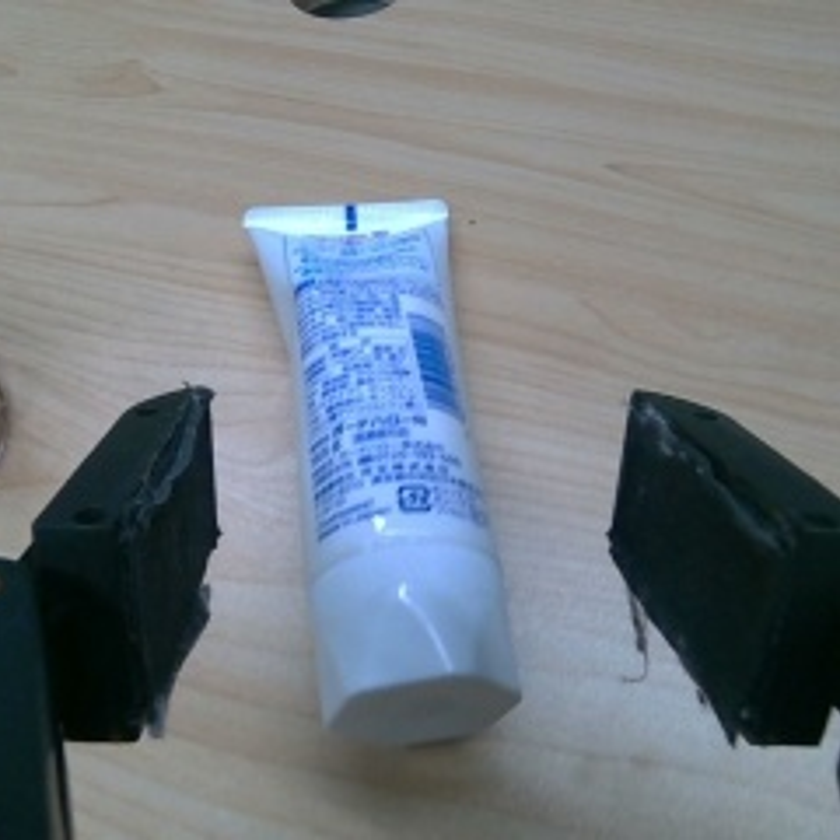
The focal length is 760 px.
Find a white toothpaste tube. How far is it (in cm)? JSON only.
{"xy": [414, 663], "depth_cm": 12.6}
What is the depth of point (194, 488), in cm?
9.0
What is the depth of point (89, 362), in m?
0.221
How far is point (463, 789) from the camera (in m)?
0.152
